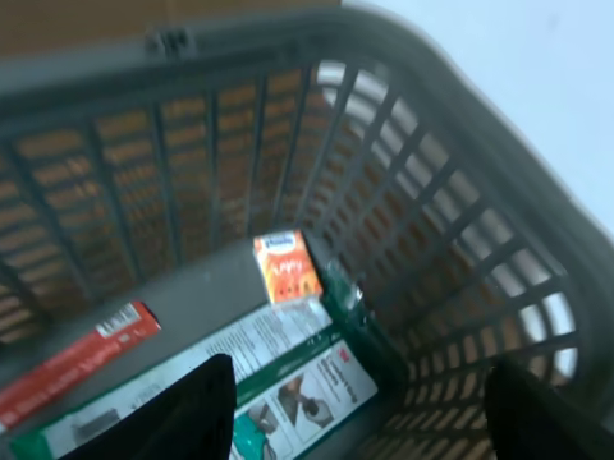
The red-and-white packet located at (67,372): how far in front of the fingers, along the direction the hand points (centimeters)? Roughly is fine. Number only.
18

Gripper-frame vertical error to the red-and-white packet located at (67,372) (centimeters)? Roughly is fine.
down 18

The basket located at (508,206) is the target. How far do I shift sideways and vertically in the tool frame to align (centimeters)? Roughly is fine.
right 10, down 3

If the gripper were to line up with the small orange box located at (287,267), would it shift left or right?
left

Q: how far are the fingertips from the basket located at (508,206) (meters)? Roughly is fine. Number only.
0.21

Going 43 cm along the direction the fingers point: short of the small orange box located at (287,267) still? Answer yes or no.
No.

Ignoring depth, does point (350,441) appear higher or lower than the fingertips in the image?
Lower.

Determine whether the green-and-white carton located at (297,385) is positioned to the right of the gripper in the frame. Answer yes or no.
No.

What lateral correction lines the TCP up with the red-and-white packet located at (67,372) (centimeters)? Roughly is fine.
left 24

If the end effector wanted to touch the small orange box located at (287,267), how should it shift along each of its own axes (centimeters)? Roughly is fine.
left 7, down 14, forward 28

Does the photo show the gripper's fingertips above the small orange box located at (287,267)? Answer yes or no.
No.

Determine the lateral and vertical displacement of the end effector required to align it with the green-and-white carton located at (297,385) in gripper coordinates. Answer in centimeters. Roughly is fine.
left 6, down 22

